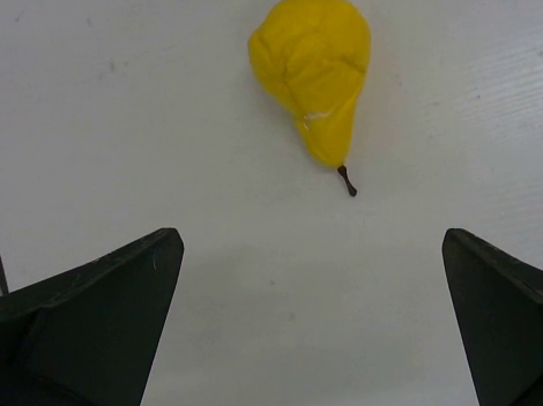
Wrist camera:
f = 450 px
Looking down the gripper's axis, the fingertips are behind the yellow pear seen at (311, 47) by 10.8 cm.
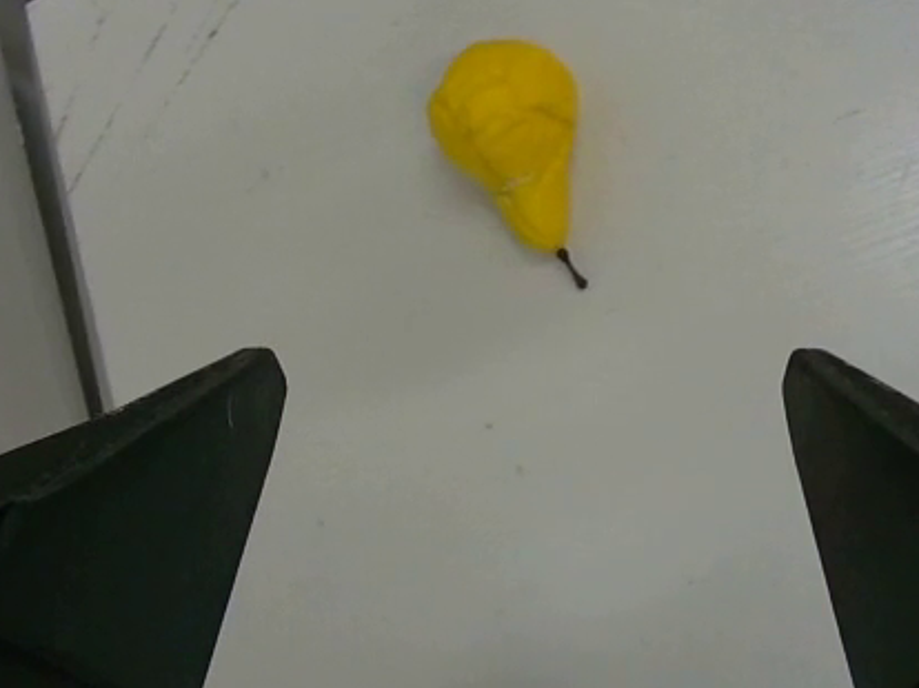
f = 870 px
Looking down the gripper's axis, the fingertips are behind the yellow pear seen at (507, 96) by 19.9 cm.
